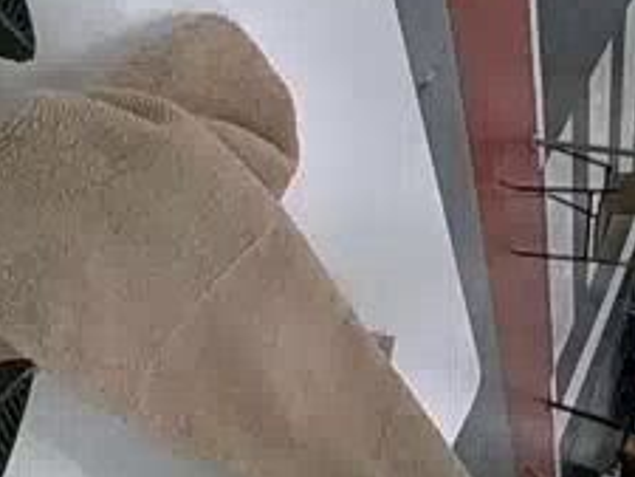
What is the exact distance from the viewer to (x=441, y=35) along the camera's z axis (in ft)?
7.600

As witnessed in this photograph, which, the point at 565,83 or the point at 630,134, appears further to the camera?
the point at 630,134

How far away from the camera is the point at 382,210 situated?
532 mm

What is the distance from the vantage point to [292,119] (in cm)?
35.3

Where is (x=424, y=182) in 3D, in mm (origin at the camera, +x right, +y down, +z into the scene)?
(100, -54, 585)

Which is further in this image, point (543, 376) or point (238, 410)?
point (543, 376)

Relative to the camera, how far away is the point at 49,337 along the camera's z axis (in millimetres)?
257

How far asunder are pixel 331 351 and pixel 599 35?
4467 millimetres

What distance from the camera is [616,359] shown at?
7.748 meters

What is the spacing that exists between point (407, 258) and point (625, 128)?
5.587 metres

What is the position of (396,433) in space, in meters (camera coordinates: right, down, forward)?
(0.050, 0.126, 0.408)

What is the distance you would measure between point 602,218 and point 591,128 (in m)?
1.316

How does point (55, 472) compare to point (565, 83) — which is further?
point (565, 83)

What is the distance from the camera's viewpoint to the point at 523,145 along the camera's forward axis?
3.381m

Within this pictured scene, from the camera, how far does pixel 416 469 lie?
16.35 inches

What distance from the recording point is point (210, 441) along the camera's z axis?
1.124ft

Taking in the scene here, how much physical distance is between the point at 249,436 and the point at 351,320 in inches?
3.63
